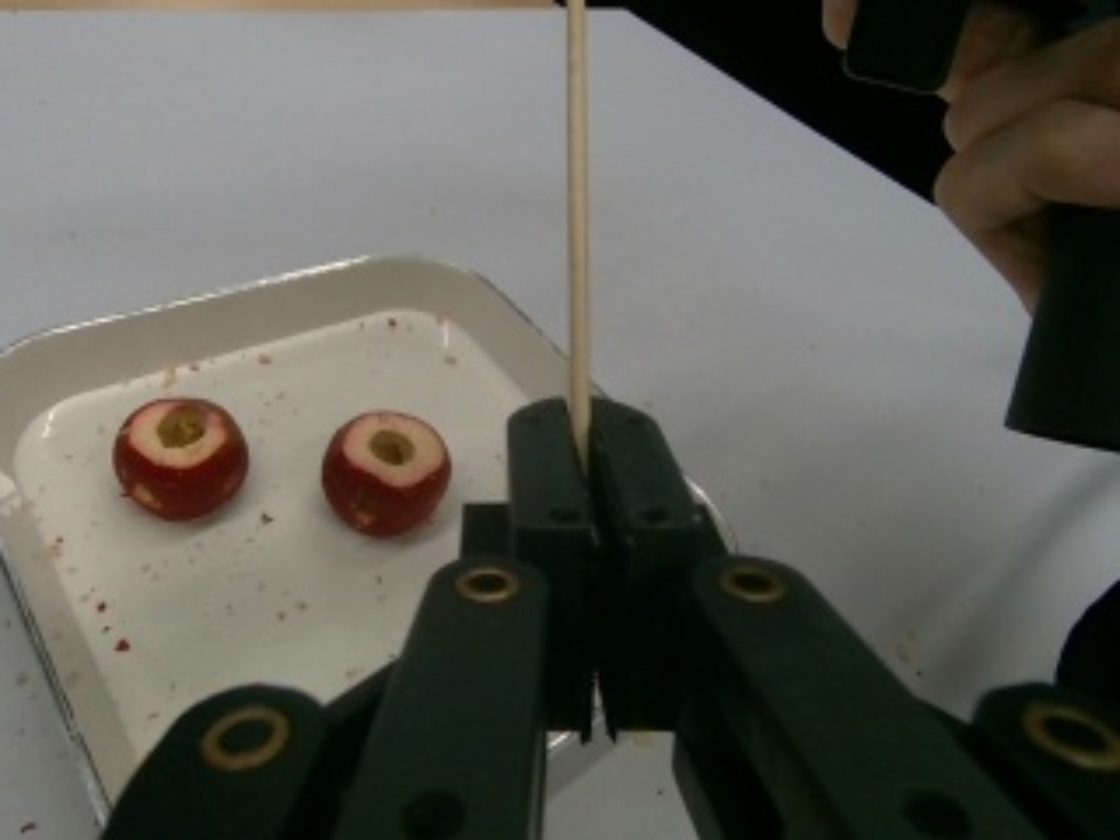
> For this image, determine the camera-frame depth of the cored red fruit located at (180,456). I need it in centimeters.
16.9
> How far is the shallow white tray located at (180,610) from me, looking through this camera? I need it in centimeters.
16.2
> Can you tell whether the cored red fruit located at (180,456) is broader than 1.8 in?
nope
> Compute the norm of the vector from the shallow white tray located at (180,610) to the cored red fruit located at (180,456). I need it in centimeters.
3.4
